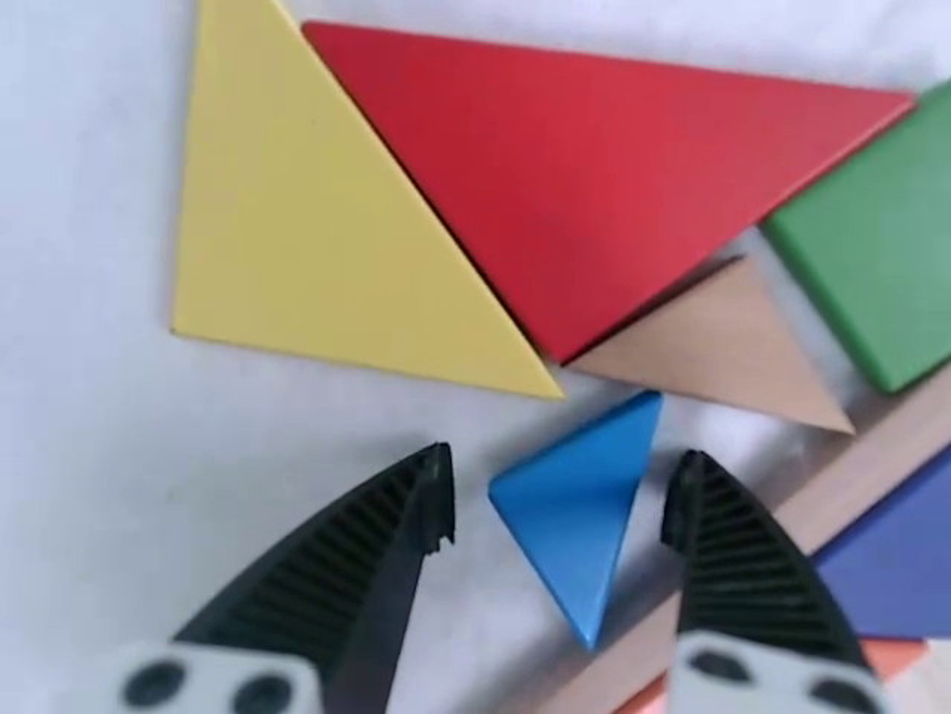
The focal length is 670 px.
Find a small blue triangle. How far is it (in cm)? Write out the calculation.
Pixel: (587, 499)
Edges: (489, 483), (627, 522)
Size in pixels = √((627 − 489)² + (522 − 483)²) = 143 px
Actual size ≈ 2.4 cm
Distance from the camera = focal length × actual size / size in pixels = 670 × 2.4 / 143 = 11.2 cm
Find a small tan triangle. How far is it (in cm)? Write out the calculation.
Pixel: (713, 350)
Edges: (710, 400), (743, 258)
Size in pixels = √((743 − 710)² + (400 − 258)²) = 146 px
Actual size ≈ 2.3 cm
Distance from the camera = focal length × actual size / size in pixels = 670 × 2.3 / 146 = 10.6 cm
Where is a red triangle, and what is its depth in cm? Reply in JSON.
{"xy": [595, 165], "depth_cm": 10.2}
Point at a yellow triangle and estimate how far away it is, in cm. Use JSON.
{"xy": [299, 223], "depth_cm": 10.7}
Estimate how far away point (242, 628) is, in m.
0.08
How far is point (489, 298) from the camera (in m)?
0.11
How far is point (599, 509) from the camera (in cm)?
11.2
